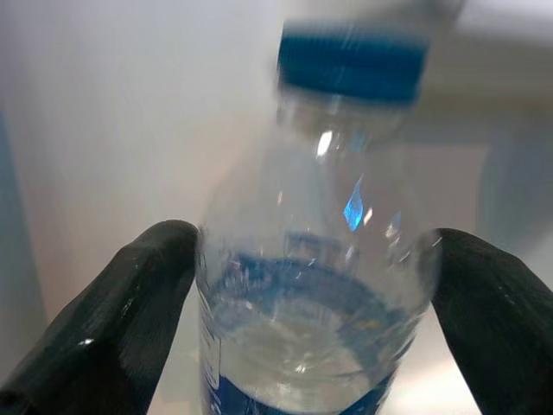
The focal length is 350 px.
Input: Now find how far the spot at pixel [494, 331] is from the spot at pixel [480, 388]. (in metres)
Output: 0.013 m.
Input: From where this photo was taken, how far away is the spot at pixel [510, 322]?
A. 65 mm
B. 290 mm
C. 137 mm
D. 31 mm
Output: A
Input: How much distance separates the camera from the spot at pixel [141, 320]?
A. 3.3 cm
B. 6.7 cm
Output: B
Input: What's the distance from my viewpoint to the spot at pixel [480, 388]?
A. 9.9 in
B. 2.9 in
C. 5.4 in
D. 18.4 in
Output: B
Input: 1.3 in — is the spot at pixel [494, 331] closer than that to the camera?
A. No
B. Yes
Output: A
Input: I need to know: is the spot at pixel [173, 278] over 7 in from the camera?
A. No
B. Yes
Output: A
